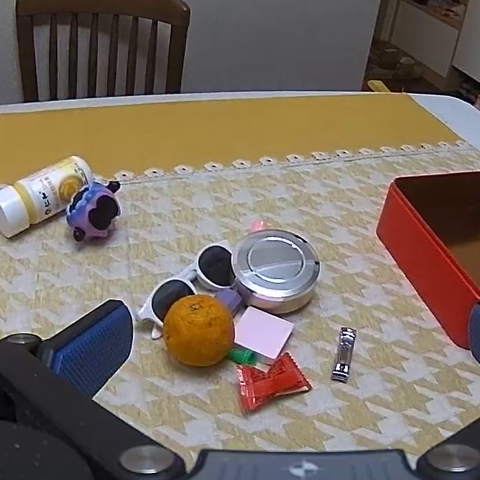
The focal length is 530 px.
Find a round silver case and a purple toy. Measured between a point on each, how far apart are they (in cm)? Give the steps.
Round silver case: at (276, 269), depth ≈ 43.5 cm
Purple toy: at (94, 212), depth ≈ 44.5 cm
Gap across the image ≈ 17.1 cm
Depth gap = 44.5 − 43.5 = 1.0 cm
Straight-line distance = √(gap across the image² + depth gap²) = √(17.1² + 1.0²) = 17.1 cm
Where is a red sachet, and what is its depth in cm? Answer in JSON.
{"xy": [273, 380], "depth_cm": 36.0}
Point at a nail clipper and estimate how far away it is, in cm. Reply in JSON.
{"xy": [343, 354], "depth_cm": 40.7}
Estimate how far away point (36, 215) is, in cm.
45.2
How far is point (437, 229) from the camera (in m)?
0.572
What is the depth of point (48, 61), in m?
1.226
